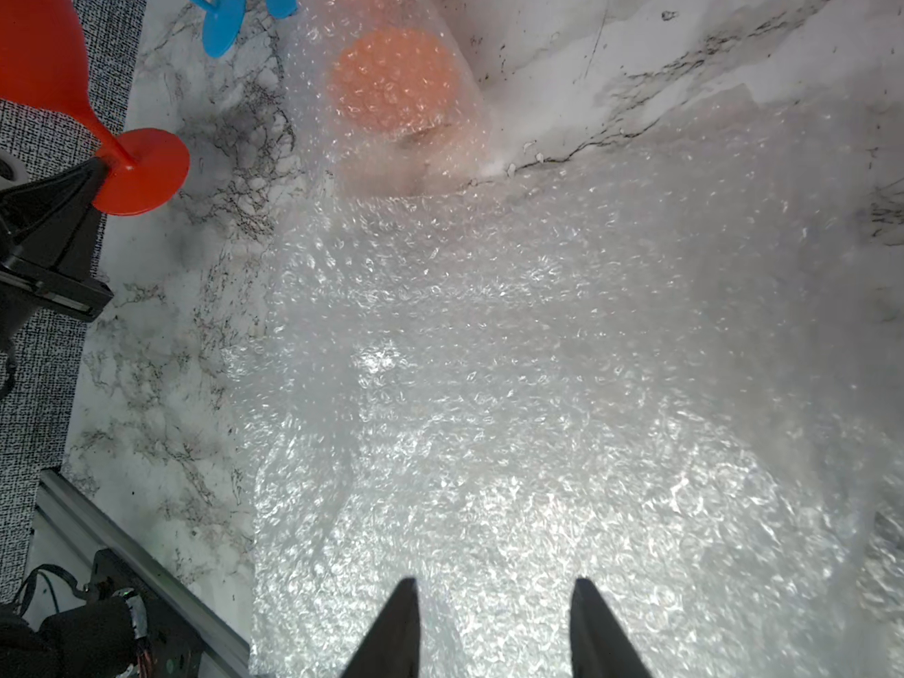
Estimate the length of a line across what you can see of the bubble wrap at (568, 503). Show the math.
True span ~ 31.7 cm
Opposite edges: (255, 563), (883, 444)
Apparent span = sqrt((883 - 255)**2 + (563 - 444)**2) = 639 px
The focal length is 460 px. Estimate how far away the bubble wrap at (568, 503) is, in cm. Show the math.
Distance from the camera = focal length * true span / apparent span = 460 * 31.7 / 639 = 22.8 cm
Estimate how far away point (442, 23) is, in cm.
25.8
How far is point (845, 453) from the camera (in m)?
0.18
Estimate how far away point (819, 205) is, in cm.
19.7
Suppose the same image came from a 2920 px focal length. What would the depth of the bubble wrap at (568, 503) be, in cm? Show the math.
Distance from the camera = focal length * true span / apparent span = 2920 * 31.7 / 639 = 144.9 cm
